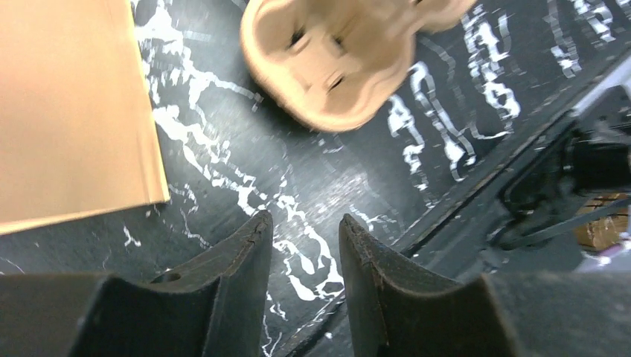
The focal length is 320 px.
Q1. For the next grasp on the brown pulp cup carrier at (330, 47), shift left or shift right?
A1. right

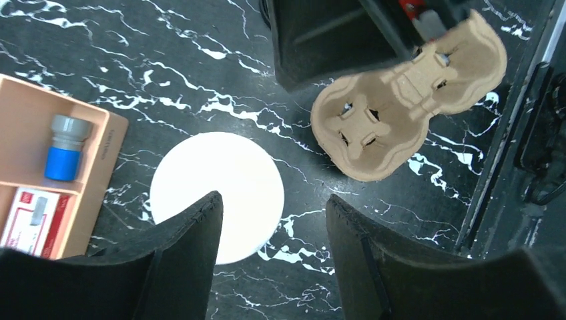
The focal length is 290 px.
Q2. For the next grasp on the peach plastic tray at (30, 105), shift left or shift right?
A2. left

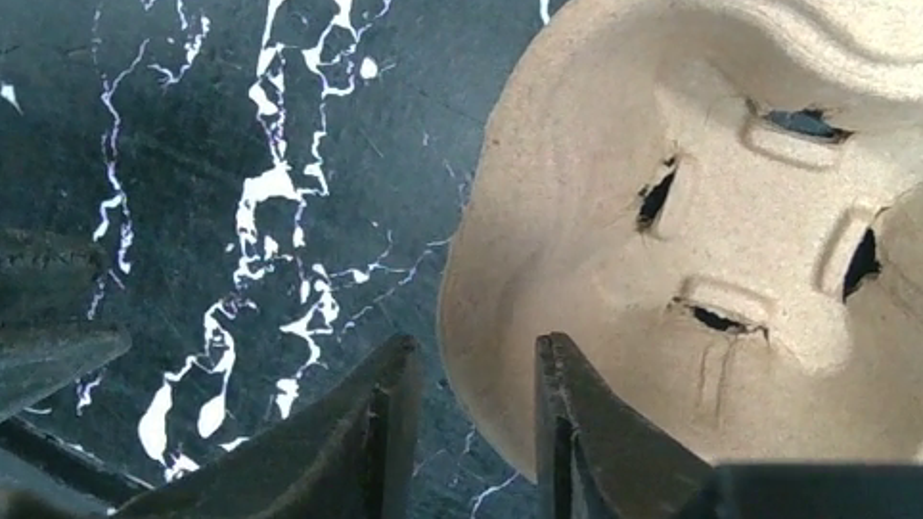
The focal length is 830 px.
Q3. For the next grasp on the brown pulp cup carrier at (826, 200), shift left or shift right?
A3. right

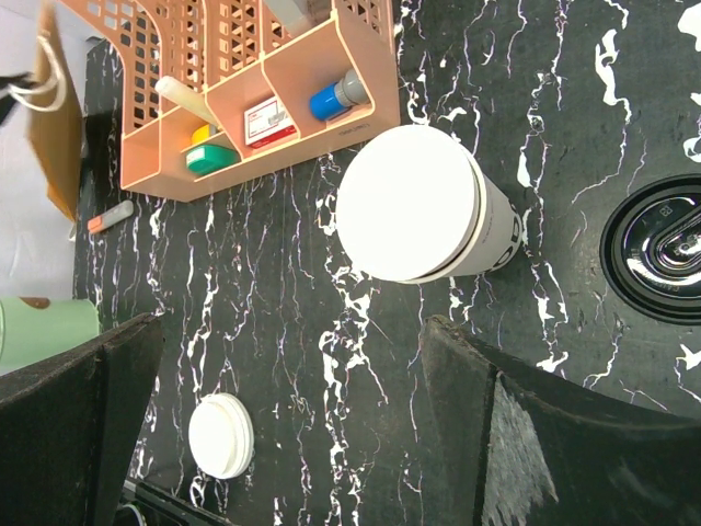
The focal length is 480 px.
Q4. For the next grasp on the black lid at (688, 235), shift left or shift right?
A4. right

